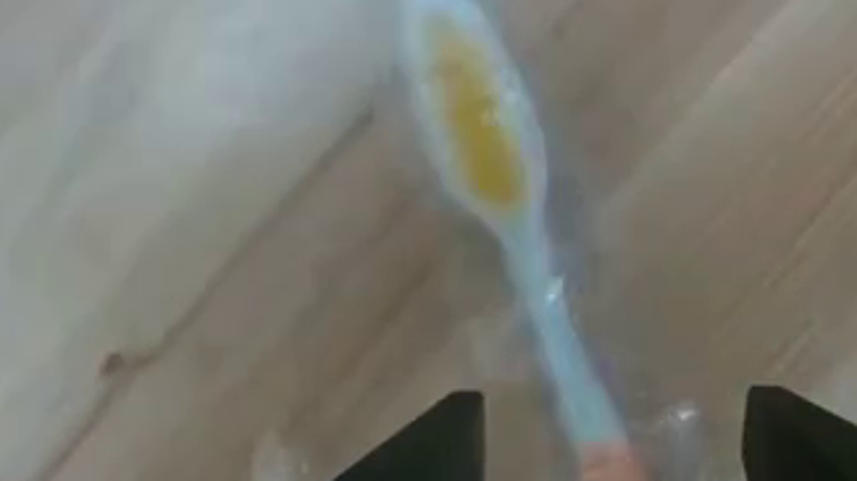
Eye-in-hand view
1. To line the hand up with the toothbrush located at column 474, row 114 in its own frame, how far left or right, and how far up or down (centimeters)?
left 2.0 cm and up 3.6 cm
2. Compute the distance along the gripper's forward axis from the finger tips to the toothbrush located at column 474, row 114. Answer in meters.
0.021 m
